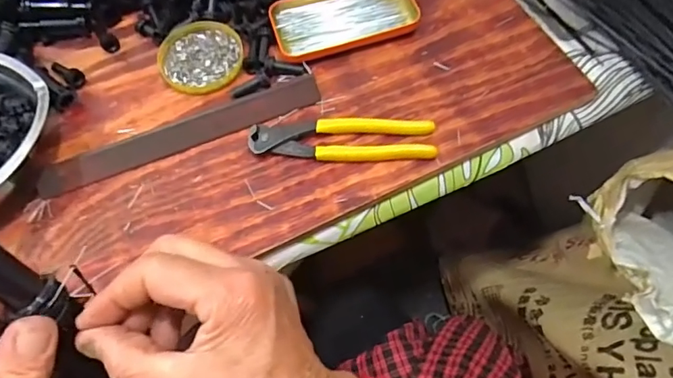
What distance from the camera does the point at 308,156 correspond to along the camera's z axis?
45.3 cm

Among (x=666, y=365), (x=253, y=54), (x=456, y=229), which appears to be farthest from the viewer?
(x=456, y=229)

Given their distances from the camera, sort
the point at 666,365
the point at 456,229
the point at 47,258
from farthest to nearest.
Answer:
the point at 456,229 → the point at 666,365 → the point at 47,258

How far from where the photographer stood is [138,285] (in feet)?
0.73

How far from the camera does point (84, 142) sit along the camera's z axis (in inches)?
18.69

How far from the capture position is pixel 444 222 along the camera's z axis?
1156 mm

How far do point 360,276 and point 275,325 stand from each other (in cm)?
96.2

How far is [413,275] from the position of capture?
1.17 m

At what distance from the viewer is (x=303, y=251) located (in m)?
0.44

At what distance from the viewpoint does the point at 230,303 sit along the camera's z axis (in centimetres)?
21.8

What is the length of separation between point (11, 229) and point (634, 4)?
0.63 meters

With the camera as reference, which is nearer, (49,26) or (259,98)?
(259,98)

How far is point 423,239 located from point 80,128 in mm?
844

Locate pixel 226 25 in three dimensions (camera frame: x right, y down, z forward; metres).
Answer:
(-0.116, -0.171, 0.521)

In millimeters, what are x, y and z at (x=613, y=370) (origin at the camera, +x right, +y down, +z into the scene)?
(344, 227, 618)

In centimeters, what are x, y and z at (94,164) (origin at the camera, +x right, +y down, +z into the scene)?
(-22.1, -2.3, 45.4)

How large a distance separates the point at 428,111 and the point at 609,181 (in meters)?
0.27

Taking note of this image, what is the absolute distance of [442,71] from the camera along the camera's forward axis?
490 millimetres

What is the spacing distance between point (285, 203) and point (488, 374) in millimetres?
274

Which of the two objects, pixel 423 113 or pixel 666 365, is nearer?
pixel 423 113

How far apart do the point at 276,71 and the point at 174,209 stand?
0.545 feet

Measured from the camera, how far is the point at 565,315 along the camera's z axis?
2.385 feet

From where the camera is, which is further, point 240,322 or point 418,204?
point 418,204
